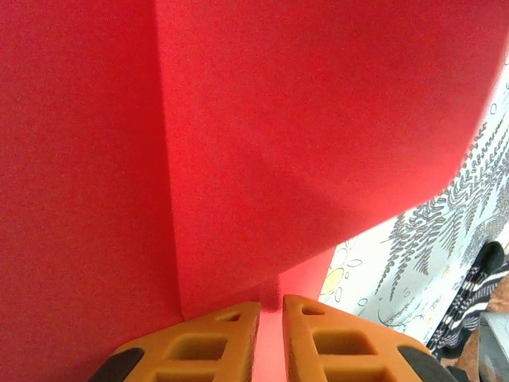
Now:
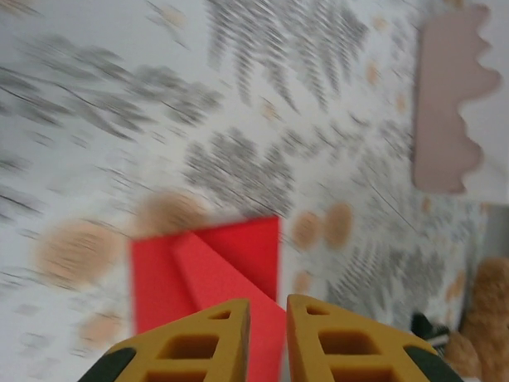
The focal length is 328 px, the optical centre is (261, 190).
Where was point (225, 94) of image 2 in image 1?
out of view
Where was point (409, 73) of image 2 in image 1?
out of view
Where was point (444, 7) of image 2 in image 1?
out of view
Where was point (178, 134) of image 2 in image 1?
out of view
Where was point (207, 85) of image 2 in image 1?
out of view
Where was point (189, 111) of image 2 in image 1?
out of view
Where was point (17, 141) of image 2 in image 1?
out of view
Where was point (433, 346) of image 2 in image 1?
[492, 281]
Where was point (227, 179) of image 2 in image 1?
out of view
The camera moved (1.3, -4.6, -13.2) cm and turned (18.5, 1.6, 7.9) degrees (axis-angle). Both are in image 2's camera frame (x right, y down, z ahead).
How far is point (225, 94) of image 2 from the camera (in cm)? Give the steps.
Match in image 1: out of view, so can't triangulate
Depth by eye ≈ 17.9 cm
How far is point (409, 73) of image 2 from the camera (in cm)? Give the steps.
Match in image 1: out of view, so can't triangulate
Depth by eye ≈ 32.1 cm
